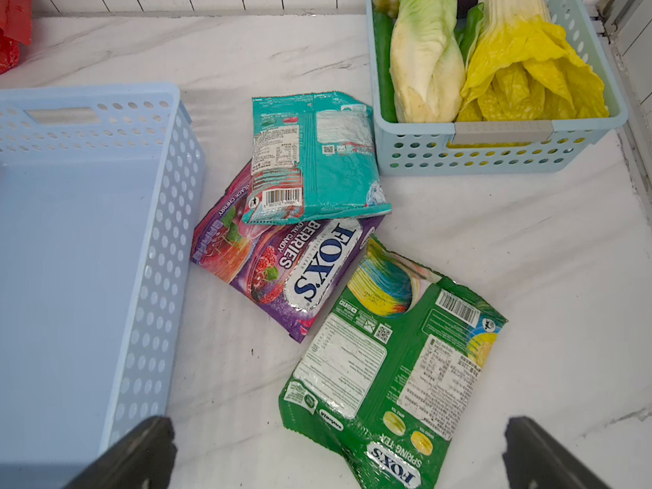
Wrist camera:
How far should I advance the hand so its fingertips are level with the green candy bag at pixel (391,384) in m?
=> 0.13 meters
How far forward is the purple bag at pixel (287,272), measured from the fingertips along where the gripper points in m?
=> 0.20 meters
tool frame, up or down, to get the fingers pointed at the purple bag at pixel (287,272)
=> down
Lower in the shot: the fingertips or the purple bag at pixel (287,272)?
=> the fingertips
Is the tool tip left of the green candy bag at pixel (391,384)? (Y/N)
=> Y
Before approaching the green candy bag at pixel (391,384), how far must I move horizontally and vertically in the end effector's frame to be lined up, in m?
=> right: 0.04 meters, down: 0.13 meters
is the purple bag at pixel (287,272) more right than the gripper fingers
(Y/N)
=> N
